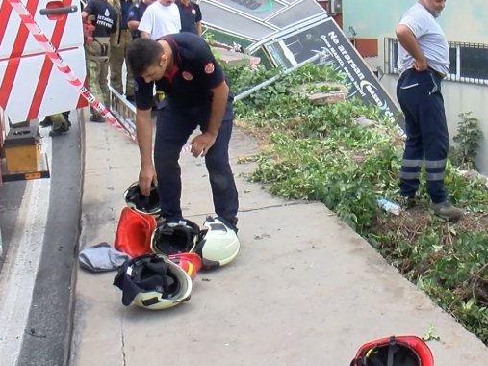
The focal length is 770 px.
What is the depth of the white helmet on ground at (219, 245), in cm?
462.1
